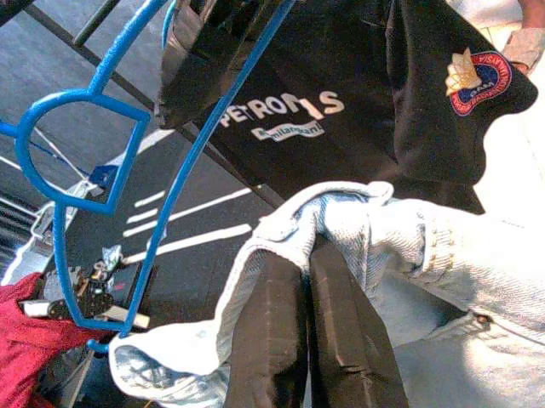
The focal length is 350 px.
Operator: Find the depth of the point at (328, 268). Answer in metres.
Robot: ~0.078m
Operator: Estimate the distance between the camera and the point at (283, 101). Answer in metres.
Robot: ~0.484m
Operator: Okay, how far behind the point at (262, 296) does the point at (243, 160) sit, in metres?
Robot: ~0.600m
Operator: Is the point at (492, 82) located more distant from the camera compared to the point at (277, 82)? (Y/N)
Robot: N
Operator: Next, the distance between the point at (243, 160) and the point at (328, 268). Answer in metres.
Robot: ~0.605m
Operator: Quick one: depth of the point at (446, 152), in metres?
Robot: ~0.402m
